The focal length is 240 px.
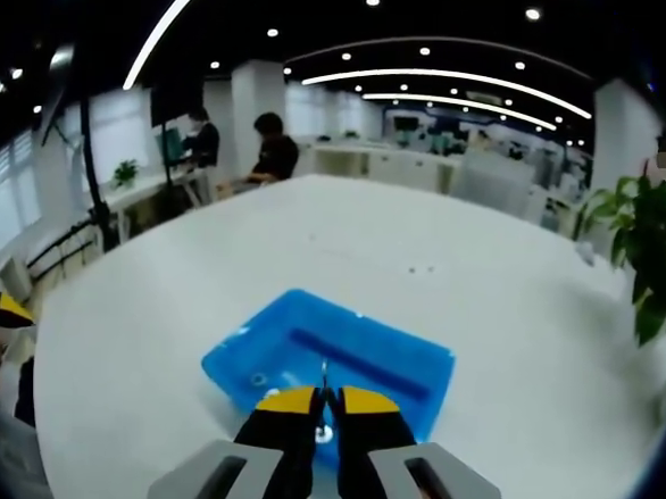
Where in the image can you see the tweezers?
[324,373]

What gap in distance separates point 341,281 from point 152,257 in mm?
409

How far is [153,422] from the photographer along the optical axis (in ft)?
0.437

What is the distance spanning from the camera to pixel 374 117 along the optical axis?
558.2 centimetres

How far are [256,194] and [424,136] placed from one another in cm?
488.4

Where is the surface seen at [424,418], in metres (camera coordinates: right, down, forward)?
(0.061, 0.108, 0.120)

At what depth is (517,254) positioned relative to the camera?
422 millimetres

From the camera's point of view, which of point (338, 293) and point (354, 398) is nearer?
point (354, 398)

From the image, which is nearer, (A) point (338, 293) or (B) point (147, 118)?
(A) point (338, 293)

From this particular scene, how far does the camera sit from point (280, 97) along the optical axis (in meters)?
3.335

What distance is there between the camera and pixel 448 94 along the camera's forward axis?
4.112m

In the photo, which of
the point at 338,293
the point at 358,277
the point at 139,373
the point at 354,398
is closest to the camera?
the point at 354,398

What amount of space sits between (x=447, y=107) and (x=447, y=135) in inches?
41.84

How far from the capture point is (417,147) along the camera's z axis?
4652 millimetres

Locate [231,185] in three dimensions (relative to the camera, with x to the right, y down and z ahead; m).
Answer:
(-0.908, -0.586, 1.987)

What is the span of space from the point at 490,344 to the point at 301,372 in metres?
0.218

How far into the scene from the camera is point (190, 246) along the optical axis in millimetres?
457

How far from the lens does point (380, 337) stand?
0.193 metres
